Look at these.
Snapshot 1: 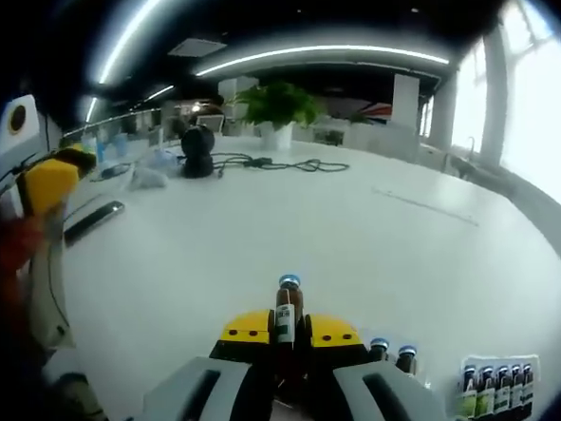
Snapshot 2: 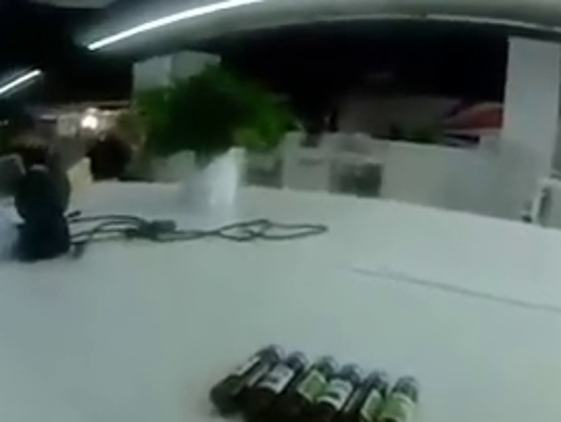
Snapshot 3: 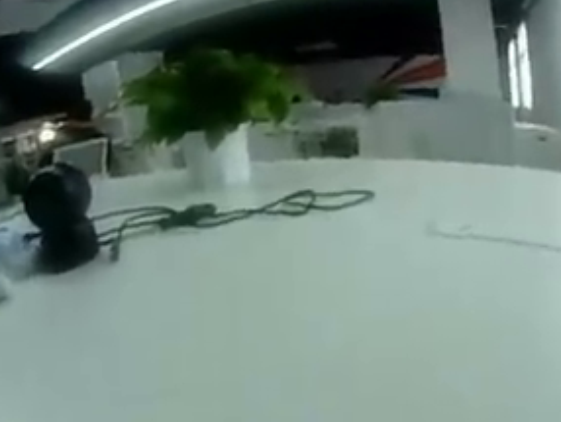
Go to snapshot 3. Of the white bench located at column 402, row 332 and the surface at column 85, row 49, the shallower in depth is the white bench located at column 402, row 332.
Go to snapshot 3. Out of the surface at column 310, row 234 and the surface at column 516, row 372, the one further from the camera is the surface at column 310, row 234.
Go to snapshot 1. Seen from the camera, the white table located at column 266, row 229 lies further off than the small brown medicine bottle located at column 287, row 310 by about 0.19 meters.
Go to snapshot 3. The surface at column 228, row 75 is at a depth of 0.78 meters.
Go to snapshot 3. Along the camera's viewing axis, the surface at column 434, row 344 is 0.24 meters out.
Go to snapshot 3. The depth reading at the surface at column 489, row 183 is 0.70 meters.
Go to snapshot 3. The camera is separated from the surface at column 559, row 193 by 0.63 meters.
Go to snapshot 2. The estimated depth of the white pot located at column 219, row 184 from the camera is 1.00 meters.
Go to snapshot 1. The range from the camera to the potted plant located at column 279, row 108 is 0.72 meters.
